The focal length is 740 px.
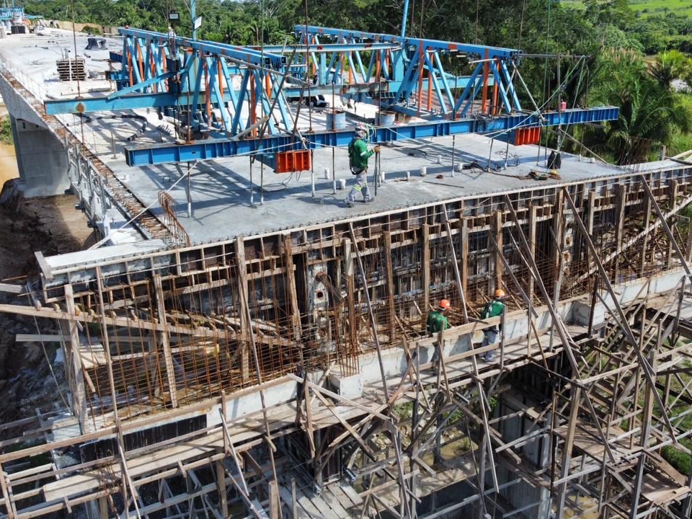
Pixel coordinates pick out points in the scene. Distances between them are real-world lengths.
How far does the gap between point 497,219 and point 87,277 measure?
30.9ft

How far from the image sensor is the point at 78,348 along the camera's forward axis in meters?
13.6

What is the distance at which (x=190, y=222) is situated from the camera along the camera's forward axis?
648 inches

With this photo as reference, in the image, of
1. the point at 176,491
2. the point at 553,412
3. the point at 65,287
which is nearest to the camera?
the point at 65,287

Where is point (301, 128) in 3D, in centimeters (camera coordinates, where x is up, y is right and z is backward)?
(432, -146, -2471)

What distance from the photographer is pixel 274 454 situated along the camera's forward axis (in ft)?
59.6

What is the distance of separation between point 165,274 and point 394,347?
5.38 metres

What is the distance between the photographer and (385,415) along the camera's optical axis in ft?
49.2

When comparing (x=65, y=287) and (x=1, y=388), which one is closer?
(x=65, y=287)

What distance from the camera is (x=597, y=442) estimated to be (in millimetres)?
18218

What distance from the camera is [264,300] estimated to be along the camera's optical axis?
15978mm

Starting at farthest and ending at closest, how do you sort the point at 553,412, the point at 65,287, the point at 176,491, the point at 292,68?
the point at 292,68
the point at 176,491
the point at 553,412
the point at 65,287

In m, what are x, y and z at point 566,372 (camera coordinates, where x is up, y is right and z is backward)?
(-3.17, 6.19, -20.68)

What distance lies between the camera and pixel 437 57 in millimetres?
24475

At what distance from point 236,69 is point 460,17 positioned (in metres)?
15.6

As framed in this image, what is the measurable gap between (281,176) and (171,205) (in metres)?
3.82

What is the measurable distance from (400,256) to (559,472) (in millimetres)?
7257

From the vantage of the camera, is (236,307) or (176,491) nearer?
(236,307)

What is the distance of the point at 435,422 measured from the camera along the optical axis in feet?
54.6

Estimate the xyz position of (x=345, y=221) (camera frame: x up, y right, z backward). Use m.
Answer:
(0.82, 0.00, -16.16)

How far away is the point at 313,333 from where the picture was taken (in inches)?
650

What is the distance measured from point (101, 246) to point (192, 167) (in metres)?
3.59

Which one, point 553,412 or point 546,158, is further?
point 546,158
